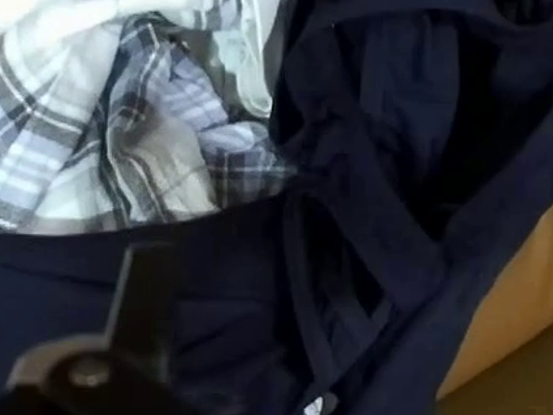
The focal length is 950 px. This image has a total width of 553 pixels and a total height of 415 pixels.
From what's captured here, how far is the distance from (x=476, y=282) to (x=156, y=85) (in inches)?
6.81

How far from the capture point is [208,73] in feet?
1.498

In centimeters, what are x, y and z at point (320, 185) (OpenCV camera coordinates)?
(1.9, -1.0, 41.2)

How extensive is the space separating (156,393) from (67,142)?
315mm

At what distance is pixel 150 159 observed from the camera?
1.378ft

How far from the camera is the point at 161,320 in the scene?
0.132m

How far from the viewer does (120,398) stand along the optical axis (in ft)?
0.364

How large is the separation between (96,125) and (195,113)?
0.159 ft

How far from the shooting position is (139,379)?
0.115 m

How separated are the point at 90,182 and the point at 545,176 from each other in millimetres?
202

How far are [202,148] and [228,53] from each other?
0.049 meters

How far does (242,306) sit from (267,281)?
0.051ft

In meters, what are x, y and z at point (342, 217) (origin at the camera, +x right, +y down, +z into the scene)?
(0.028, 0.004, 0.402)

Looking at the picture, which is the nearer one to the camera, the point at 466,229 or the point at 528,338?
the point at 466,229

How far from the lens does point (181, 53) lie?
44.9cm

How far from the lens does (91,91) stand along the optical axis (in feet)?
1.393

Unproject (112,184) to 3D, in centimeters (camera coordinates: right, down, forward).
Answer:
(-7.2, -1.0, 41.7)

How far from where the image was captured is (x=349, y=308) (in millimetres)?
411

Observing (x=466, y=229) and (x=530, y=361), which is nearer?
(x=466, y=229)

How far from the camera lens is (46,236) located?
1.318ft
